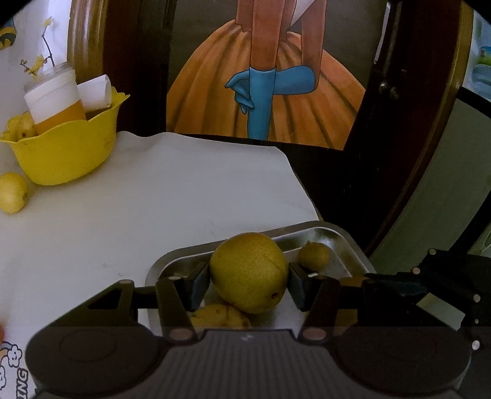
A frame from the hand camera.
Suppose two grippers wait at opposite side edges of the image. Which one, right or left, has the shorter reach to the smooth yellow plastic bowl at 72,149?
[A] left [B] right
[A] left

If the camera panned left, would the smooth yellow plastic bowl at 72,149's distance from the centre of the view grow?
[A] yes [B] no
[B] no

